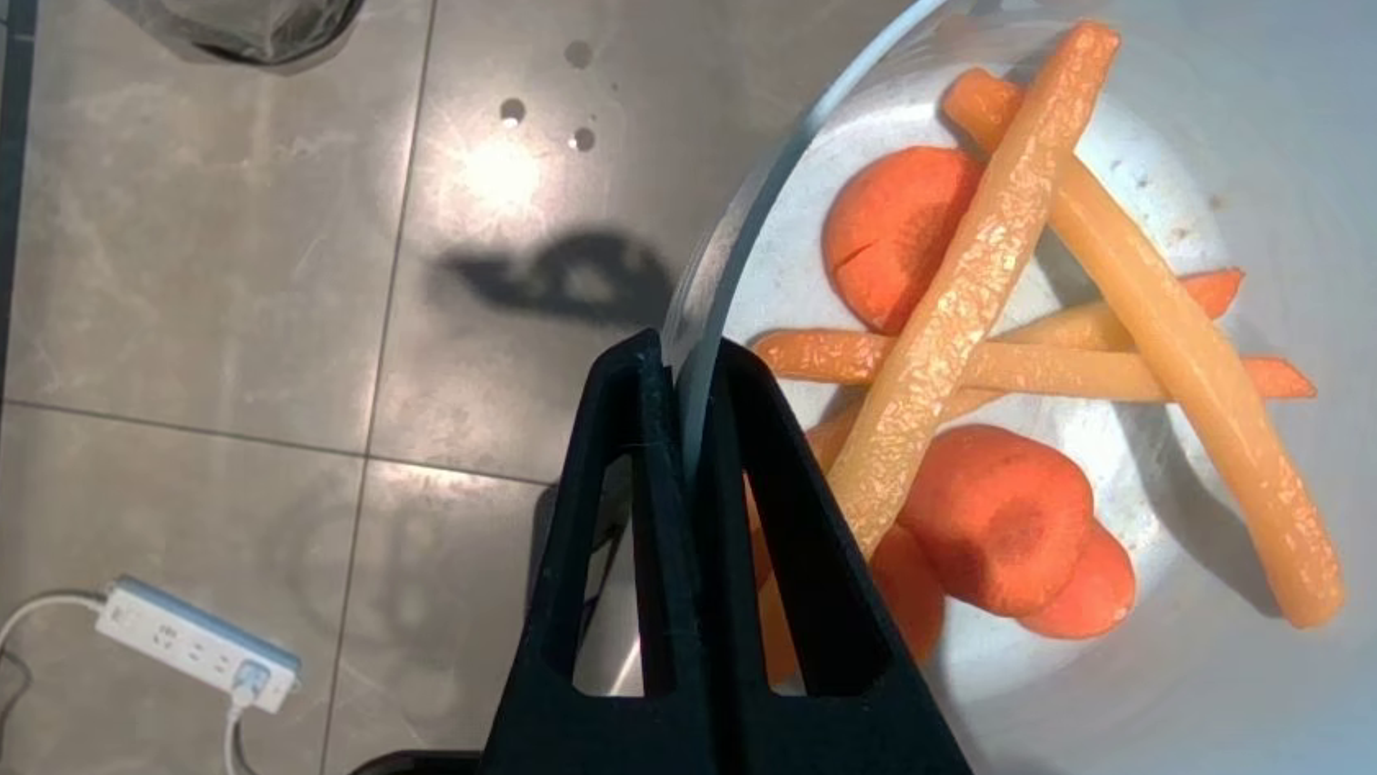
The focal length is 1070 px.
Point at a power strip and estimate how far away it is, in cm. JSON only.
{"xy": [151, 620], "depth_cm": 109.4}
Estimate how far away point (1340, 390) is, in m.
0.156
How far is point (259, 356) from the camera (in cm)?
108.0
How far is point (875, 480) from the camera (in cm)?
13.6
